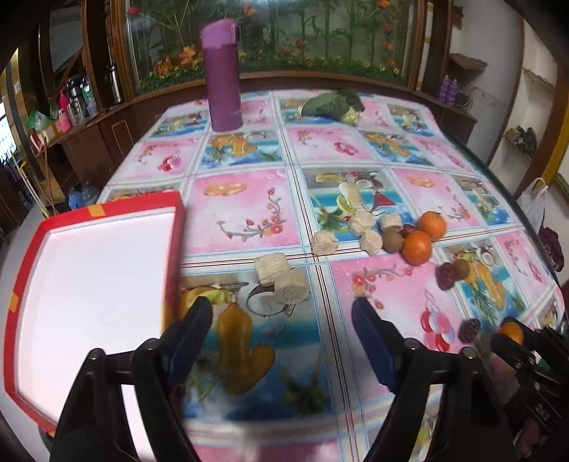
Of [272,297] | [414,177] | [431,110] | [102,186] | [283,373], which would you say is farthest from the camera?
[102,186]

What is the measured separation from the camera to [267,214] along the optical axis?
0.24m

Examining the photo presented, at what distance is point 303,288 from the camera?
161 millimetres

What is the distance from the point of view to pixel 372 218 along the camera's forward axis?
212 mm

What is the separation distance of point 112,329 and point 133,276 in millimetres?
56

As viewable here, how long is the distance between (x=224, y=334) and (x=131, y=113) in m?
1.47

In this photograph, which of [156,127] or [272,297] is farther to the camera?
[156,127]

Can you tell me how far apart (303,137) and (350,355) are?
0.34m

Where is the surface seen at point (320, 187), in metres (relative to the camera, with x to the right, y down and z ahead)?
(0.048, -0.067, 0.267)

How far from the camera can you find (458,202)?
0.865ft

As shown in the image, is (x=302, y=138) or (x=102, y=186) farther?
(x=102, y=186)

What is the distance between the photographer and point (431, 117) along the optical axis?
0.47 metres

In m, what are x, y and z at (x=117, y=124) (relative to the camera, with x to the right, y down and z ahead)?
(-1.013, -0.715, 0.922)

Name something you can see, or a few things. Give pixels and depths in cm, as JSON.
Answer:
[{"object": "patterned worktop", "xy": [356, 149], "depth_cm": 33.5}, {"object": "red box", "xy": [178, 242], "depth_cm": 19.4}, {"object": "kiwi", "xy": [392, 240], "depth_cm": 19.5}]

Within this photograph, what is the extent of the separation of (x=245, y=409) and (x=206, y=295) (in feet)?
0.33

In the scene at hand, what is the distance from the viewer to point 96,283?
0.531 ft

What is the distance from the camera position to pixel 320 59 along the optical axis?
3.106ft

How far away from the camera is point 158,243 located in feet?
0.66
